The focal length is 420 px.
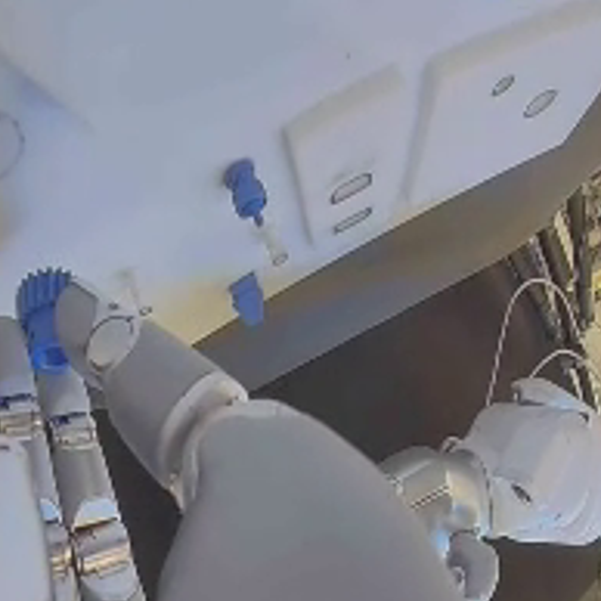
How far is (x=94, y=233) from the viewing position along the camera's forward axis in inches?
6.14

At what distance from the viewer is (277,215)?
0.227 metres

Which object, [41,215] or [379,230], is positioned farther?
[379,230]

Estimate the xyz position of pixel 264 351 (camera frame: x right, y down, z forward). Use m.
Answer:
(-0.042, 0.048, 0.500)

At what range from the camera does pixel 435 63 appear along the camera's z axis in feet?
0.566

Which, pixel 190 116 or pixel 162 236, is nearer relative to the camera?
pixel 190 116

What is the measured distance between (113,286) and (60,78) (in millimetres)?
127

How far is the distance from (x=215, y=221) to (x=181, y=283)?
5.1 cm

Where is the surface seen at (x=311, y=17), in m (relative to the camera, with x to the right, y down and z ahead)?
(0.007, -0.070, 0.125)

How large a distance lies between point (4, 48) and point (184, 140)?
0.251ft

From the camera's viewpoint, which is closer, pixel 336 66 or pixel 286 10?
pixel 286 10

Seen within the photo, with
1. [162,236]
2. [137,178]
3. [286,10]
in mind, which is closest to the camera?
[286,10]

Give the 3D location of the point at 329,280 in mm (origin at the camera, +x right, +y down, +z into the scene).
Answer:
(26, -14, 375)

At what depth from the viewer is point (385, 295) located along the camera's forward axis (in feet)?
1.755

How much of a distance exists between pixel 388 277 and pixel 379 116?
291mm

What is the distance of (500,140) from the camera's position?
25.7 centimetres

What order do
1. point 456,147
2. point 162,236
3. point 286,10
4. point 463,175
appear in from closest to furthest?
point 286,10 → point 162,236 → point 456,147 → point 463,175

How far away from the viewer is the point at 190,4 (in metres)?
0.096

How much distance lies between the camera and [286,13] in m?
0.119

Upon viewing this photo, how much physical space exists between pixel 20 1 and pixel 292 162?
0.413 feet

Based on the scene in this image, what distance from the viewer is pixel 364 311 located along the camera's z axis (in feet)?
1.868

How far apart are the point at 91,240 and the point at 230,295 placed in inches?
5.63

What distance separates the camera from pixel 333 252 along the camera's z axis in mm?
318
